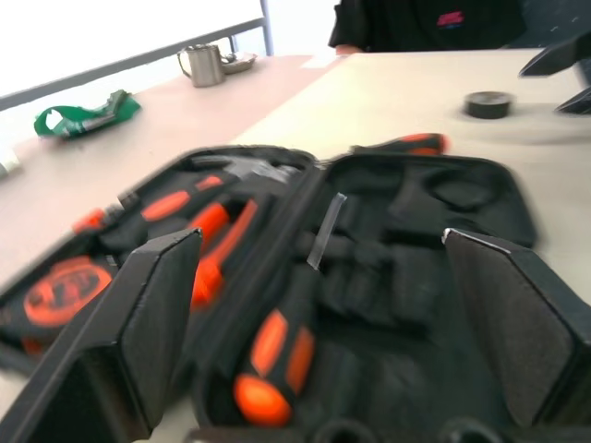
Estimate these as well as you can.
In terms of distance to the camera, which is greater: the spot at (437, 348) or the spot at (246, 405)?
the spot at (437, 348)
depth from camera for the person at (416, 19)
86.5 centimeters
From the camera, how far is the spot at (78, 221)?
32.8 centimeters
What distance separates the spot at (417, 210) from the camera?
23.8 centimeters
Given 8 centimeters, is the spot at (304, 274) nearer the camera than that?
no
